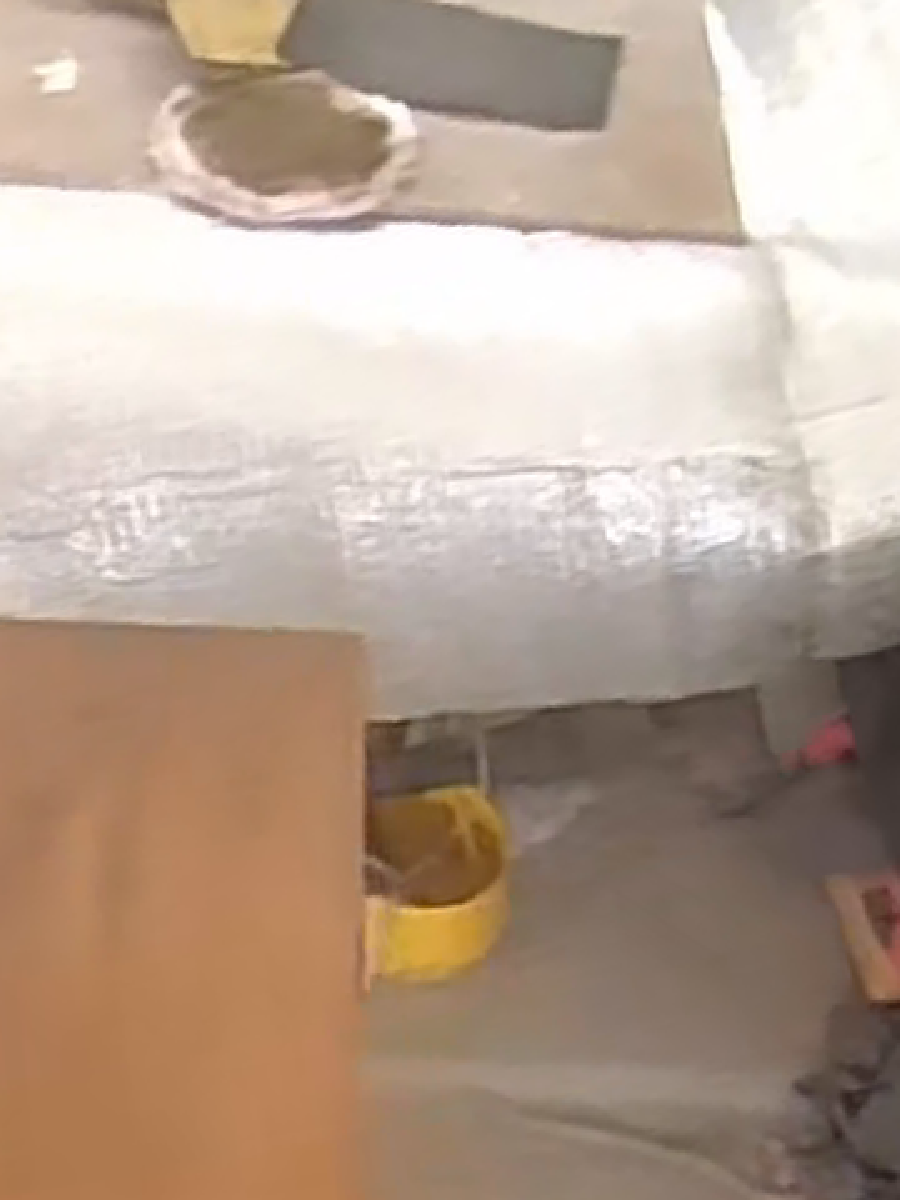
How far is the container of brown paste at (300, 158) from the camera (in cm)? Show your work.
Endpoints: (149, 148), (419, 148)
True size ≈ 17.9 cm
Size in the image = 419 - 149 = 270 px
Focal length ≈ 1920 px
Depth = focal length × true size / size in the image = 1920 × 17.9 / 270 = 127.3 cm
